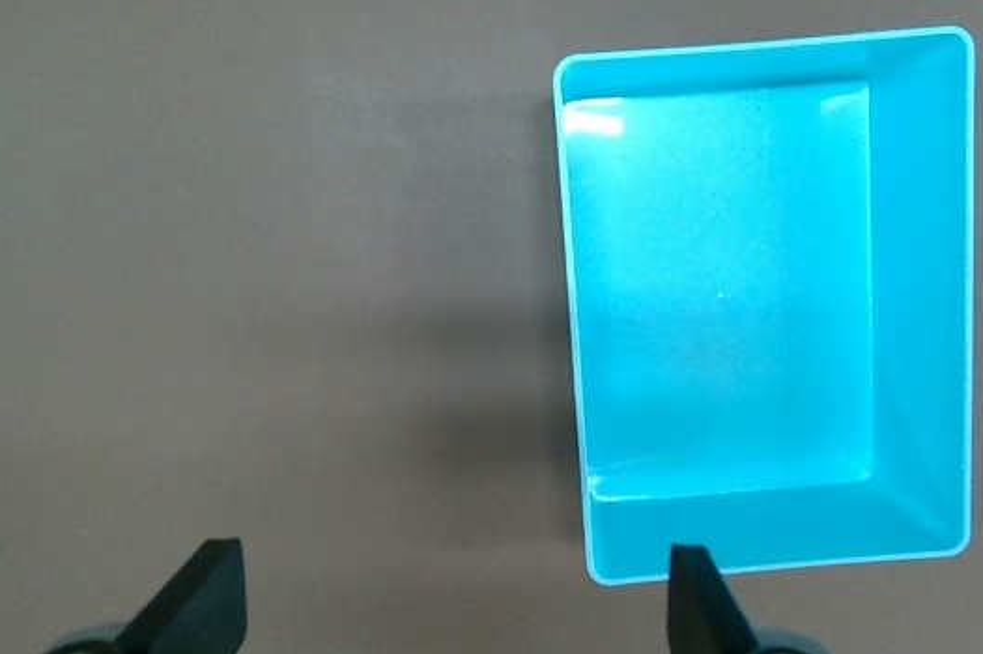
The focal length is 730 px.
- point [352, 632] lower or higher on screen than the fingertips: lower
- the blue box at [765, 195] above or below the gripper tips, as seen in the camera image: above
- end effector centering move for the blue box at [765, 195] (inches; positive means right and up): [+8, +4]
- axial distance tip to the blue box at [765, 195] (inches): 14
